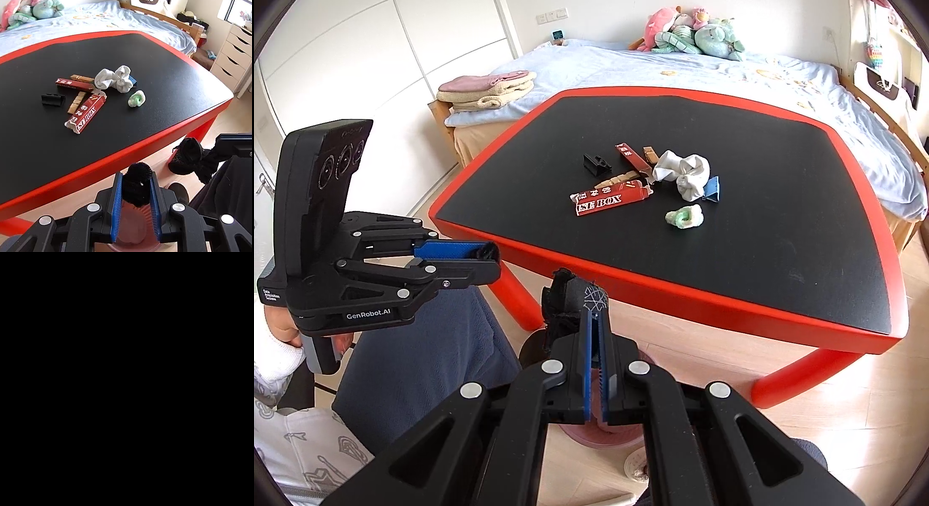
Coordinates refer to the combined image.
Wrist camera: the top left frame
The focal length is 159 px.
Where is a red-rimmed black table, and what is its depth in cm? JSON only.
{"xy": [30, 164], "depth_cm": 18.1}
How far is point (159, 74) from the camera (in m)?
0.367
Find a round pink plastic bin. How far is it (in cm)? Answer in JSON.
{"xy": [133, 247], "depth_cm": 45.4}
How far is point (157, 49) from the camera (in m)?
0.477
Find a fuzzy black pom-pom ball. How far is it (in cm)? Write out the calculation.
Location: (136, 183)
Edges: (133, 205), (140, 162)
Size in the image = sqrt((140 - 133)^2 + (205 - 162)^2) = 44 px
Physical size: about 3.3 cm
Depth = focal length * physical size / size in the image = 159 * 3.3 / 44 = 11.9 cm
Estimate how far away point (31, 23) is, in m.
0.773
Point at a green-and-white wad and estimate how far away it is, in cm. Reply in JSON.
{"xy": [136, 98], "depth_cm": 26.8}
